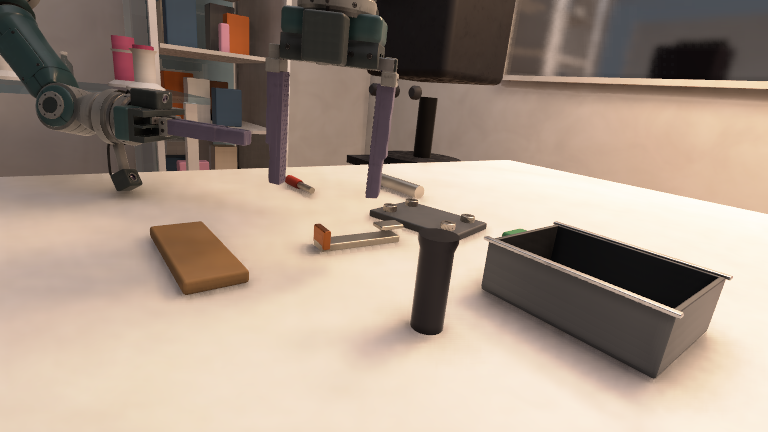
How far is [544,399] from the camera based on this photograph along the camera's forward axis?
0.229 metres

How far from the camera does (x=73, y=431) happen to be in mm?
180

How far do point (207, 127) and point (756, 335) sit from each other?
22.77 inches

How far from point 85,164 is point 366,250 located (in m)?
3.659

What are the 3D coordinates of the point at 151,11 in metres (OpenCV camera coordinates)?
(-1.217, -1.071, 2.109)

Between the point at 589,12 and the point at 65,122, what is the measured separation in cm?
298.7

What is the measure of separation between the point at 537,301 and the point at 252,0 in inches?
129.88

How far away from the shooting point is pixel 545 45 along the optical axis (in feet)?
9.418

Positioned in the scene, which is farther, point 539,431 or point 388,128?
point 388,128

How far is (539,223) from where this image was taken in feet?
1.923

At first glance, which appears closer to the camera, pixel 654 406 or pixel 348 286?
pixel 654 406

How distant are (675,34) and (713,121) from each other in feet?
1.750

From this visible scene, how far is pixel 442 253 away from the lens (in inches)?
10.33

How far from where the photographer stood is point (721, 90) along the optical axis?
2.172 m

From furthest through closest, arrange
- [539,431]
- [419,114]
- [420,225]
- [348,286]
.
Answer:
[419,114]
[420,225]
[348,286]
[539,431]

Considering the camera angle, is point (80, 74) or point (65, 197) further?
point (80, 74)

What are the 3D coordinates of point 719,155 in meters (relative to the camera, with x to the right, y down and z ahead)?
(1.838, -0.332, 2.207)

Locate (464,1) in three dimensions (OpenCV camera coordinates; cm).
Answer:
(28.0, -74.5, 139.9)

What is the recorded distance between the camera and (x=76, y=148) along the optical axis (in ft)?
10.269

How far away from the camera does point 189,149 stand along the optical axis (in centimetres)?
196.4

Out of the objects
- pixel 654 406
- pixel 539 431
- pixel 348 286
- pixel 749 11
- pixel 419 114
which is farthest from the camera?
pixel 749 11

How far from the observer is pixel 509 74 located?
3.122 meters

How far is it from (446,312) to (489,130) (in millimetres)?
3272
